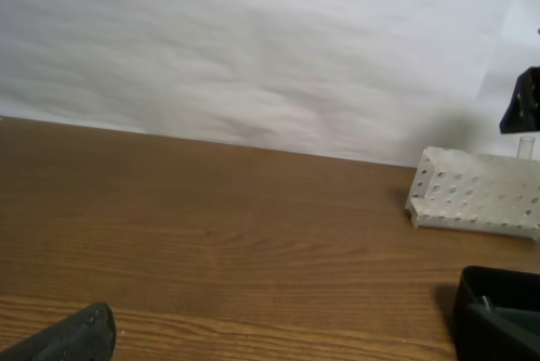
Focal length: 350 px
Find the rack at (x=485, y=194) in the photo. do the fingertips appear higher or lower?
Lower.
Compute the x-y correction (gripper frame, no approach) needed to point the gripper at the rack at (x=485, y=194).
Right 24.0 cm; down 12.6 cm.
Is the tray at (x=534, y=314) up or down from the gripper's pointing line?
Down.
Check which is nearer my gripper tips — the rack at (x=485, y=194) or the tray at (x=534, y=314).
The tray.
